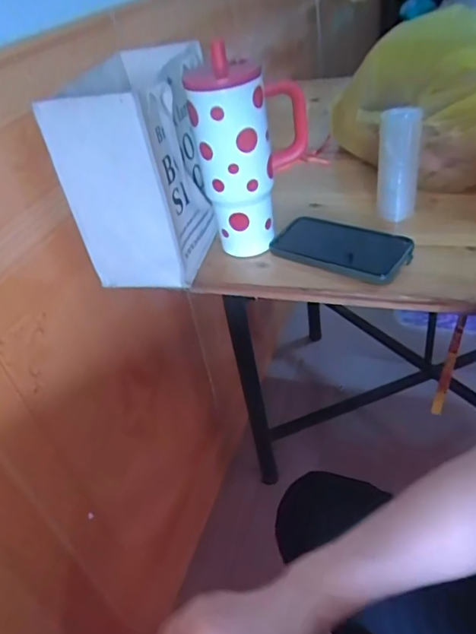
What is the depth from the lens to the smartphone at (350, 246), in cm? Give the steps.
Edge pixels: (275, 237), (407, 264)
True size across the view ~ 16.2 cm
Size in the image = sqrt((407 - 275)**2 + (264 - 237)**2) = 135 px
Focal length ~ 490 px
Depth = focal length * true size / size in the image = 490 * 16.2 / 135 = 58.8 cm
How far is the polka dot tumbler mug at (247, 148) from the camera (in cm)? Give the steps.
Edge pixels: (217, 40), (263, 253)
True size across the view ~ 25.8 cm
Size in the image = sqrt((263 - 217)**2 + (253 - 40)**2) = 218 px
Depth = focal length * true size / size in the image = 490 * 25.8 / 218 = 58.0 cm
